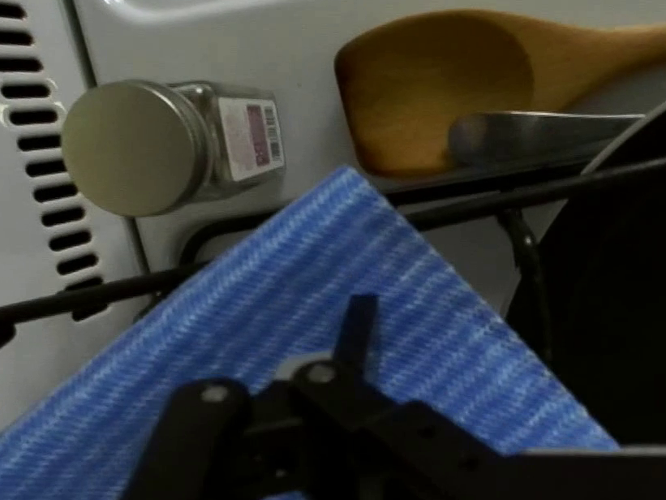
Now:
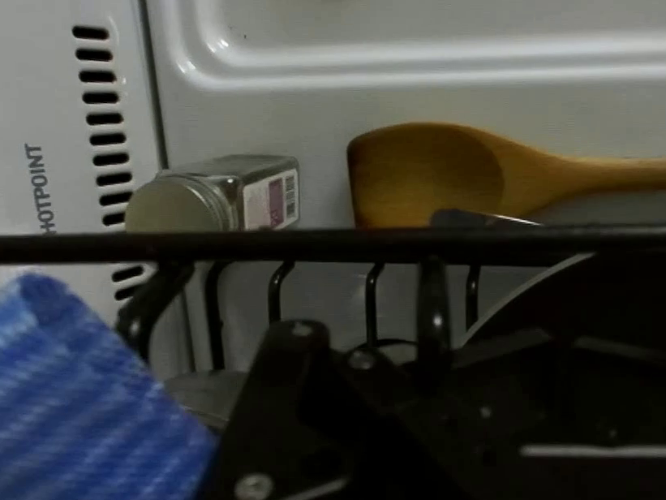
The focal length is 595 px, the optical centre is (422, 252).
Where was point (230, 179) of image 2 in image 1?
[199, 89]
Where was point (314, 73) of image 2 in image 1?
out of view
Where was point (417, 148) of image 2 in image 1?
[421, 46]
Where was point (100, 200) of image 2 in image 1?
[27, 170]
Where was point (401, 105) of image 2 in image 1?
[390, 4]
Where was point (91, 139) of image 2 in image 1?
[2, 89]
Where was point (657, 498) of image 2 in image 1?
on the gripper
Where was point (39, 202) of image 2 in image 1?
out of view
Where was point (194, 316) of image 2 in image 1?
hidden
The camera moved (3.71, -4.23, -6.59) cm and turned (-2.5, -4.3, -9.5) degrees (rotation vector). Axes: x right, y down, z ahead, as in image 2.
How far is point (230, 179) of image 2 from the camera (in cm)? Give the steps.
Same point in image 1: (199, 89)
Lens distortion: small
With the camera's turn undone = (199, 89) rotated by (2.5, 4.3, 9.5) degrees = (277, 34)
Disparity in y = 34 - 179 = -145 px
Pixels from centre = 34 - 252 = -218 px
Depth = (focal length * move down - pixels from centre * move ahead) / disparity = (595 * (-4.23) - (-218) * (-6.59)) / (-145) = (-2516.85 - 1436.62) / (-145) = -3953.47 / (-145) = 27.3 cm
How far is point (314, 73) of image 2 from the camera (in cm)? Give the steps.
Same point in image 1: out of view, so can't triangulate
Estimated depth ≈ 34.3 cm
